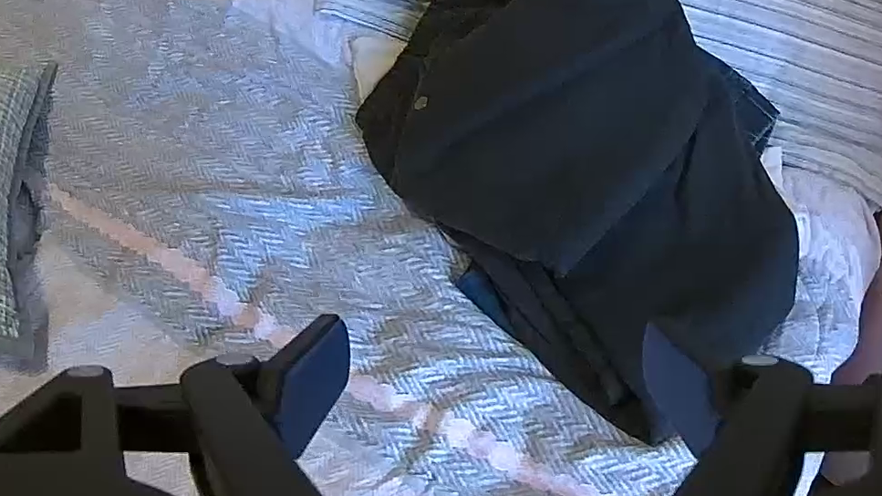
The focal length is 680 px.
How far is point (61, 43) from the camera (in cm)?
75.0
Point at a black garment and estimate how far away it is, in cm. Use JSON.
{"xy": [553, 118], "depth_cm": 58.9}
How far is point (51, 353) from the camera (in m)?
0.504
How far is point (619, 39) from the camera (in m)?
0.579
